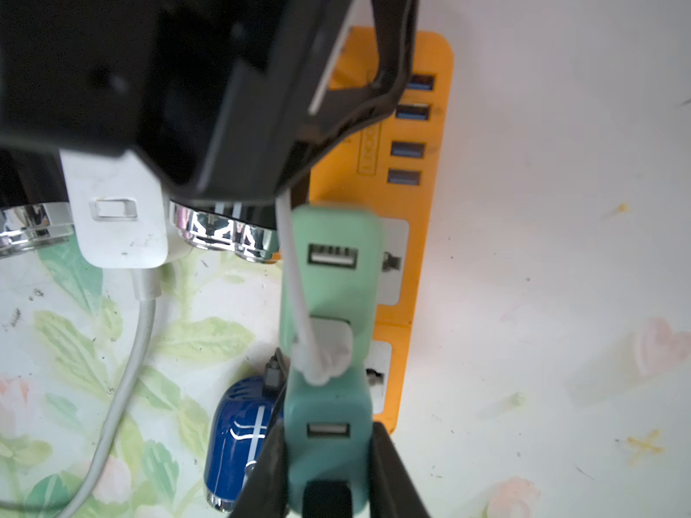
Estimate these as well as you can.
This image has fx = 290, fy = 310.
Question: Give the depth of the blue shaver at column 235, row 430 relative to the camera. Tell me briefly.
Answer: 14.4 cm.

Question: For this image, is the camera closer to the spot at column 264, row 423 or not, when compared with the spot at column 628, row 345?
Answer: yep

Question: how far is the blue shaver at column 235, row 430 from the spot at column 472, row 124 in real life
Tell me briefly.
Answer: Roughly 18.7 cm in a straight line.

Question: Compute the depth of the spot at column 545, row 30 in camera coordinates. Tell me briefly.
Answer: Estimated at 14.2 cm.

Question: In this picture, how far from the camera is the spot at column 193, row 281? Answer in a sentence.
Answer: The camera is 15.5 cm from the spot at column 193, row 281.

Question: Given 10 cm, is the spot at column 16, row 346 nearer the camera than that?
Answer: nope

